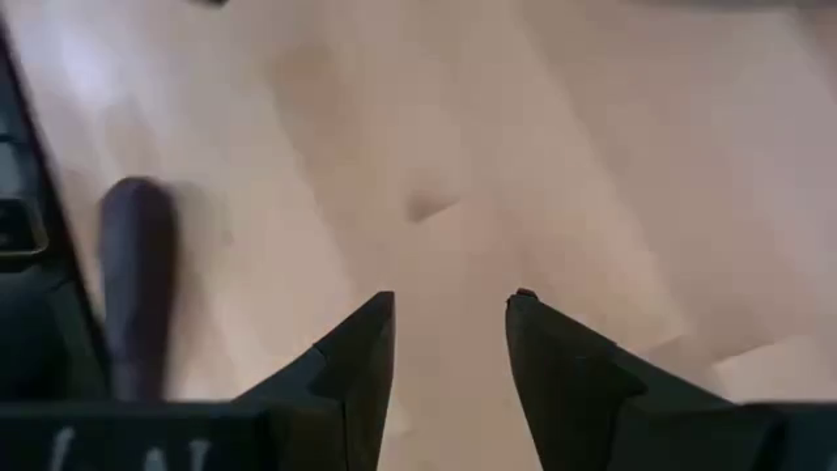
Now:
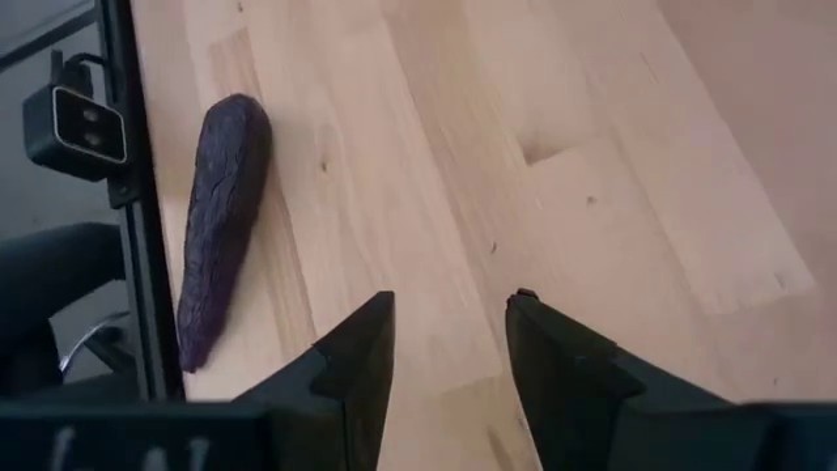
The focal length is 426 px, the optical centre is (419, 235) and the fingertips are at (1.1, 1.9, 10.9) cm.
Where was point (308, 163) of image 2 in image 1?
[212, 237]
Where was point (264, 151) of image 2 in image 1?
[169, 227]
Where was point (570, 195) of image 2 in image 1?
[454, 250]
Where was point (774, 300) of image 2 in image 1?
[653, 347]
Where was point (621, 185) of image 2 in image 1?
[502, 238]
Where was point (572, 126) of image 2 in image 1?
[451, 180]
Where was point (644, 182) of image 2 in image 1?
[523, 234]
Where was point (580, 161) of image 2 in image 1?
[460, 217]
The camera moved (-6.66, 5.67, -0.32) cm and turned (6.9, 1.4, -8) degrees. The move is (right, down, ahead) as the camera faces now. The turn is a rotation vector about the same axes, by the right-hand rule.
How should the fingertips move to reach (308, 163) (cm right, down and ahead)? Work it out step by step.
Same point in image 1: (212, 237)
Lens distortion: small
Corrected for the turn = (212, 237) rotated by (-6.9, -1.4, 8) degrees = (196, 259)
Shift in x = 196 - 308 = -112 px
Pixels from centre = 196 - 419 = -223 px
Depth = (focal length * move right - pixels from centre * move ahead) / shift = (426 * (-6.66) - (-223) * (-0.32)) / (-112) = (-2837.16 - 71.36) / (-112) = -2908.52 / (-112) = 26.0 cm
Right of the camera = (x - centre x) * depth / focal length = (308 - 419) * 26.0 / 426 = -6.8 cm
Down from the camera = (y - centre y) * depth / focal length = (163 - 235) * 26.0 / 426 = -4.4 cm
Offset = (right, down, depth) - fingertips = (-6.8, -4.4, 26.0) - (1.1, 1.9, 10.9) = (-7.9, -6.3, 15.1) cm
Is that point where the fingertips would close? no
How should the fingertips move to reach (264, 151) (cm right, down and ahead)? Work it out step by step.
Same point in image 1: (169, 227)
Lens distortion: small
Corrected for the turn = (169, 227) rotated by (-6.9, -1.4, 8) degrees = (155, 242)
Shift in x = 155 - 264 = -109 px
Pixels from centre = 155 - 419 = -264 px
Depth = (focal length * move right - pixels from centre * move ahead) / shift = (426 * (-6.66) - (-264) * (-0.32)) / (-109) = (-2837.16 - 84.48) / (-109) = -2921.64 / (-109) = 26.8 cm
Right of the camera = (x - centre x) * depth / focal length = (264 - 419) * 26.8 / 426 = -9.8 cm
Down from the camera = (y - centre y) * depth / focal length = (151 - 235) * 26.8 / 426 = -5.3 cm
Offset = (right, down, depth) - fingertips = (-9.8, -5.3, 26.8) - (1.1, 1.9, 10.9) = (-10.9, -7.2, 15.9) cm
Is that point where the fingertips would close? no
